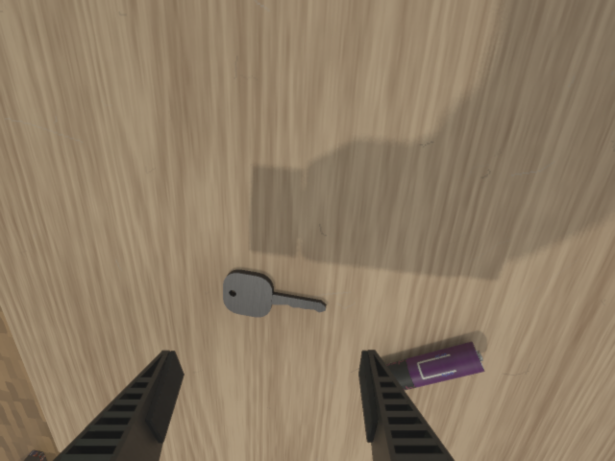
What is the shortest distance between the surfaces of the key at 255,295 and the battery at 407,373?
4.3 cm
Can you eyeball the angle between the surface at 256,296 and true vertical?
90 deg
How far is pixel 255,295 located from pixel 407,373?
8.5 cm
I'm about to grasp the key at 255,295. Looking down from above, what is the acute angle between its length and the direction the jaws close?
7 deg
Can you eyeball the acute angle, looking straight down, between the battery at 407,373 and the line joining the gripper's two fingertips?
27 deg
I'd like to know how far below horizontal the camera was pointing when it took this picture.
64 deg
